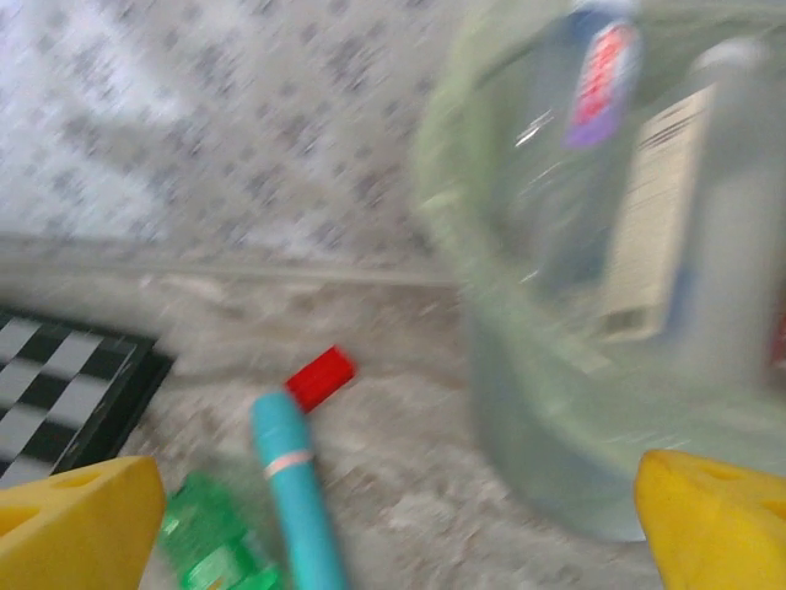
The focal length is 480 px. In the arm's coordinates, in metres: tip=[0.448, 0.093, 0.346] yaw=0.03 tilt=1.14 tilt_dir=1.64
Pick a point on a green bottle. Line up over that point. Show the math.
Green bottle: at (214, 552)
Going straight down, the gripper lands: below the image
Gap right in the image ≈ -0.155 m
Gap up in the image ≈ 0.046 m
Image right, in the arm's axes = (cos(yaw), sin(yaw)) = (cos(0.03), sin(0.03)) = (1.000, 0.030)
Image up, in the arm's axes = (-sin(yaw), cos(yaw)) = (-0.030, 1.000)
Move = gap right × image right + gap up × image up = -0.155 × (1.000, 0.030) + 0.046 × (-0.030, 1.000) = (-0.156, 0.041) m
New position = tip + move = (0.448, 0.093) + (-0.156, 0.041) = (0.292, 0.134) m
Distance to move = √((-0.156)² + 0.041²) = 0.161 m
Lined up already (within 0.02 m)? 0.161 ≥ 0.02, so no
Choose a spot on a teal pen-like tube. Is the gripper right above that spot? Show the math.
Teal pen-like tube: at (283, 439)
Going straight down, the gripper lands: below the image
Gap right in the image ≈ -0.121 m
Gap up in the image ≈ 0.133 m
Image right, in the arm's axes = (cos(yaw), sin(yaw)) = (cos(0.03), sin(0.03)) = (1.000, 0.030)
Image up, in the arm's axes = (-sin(yaw), cos(yaw)) = (-0.030, 1.000)
Move = gap right × image right + gap up × image up = -0.121 × (1.000, 0.030) + 0.133 × (-0.030, 1.000) = (-0.125, 0.129) m
New position = tip + move = (0.448, 0.093) + (-0.125, 0.129) = (0.323, 0.222) m
Distance to move = √((-0.125)² + 0.129²) = 0.180 m
Lined up (within 0.02 m)? 0.180 ≥ 0.02, so no
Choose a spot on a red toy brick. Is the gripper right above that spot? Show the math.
Red toy brick: at (332, 369)
Going straight down, the gripper lands: below the image
Gap right in the image ≈ -0.089 m
Gap up in the image ≈ 0.208 m
Image right, in the arm's axes = (cos(yaw), sin(yaw)) = (cos(0.03), sin(0.03)) = (1.000, 0.030)
Image up, in the arm's axes = (-sin(yaw), cos(yaw)) = (-0.030, 1.000)
Move = gap right × image right + gap up × image up = -0.089 × (1.000, 0.030) + 0.208 × (-0.030, 1.000) = (-0.095, 0.205) m
New position = tip + move = (0.448, 0.093) + (-0.095, 0.205) = (0.353, 0.298) m
Distance to move = √((-0.095)² + 0.205²) = 0.226 m
Lined up (within 0.02 m)? 0.226 ≥ 0.02, so no
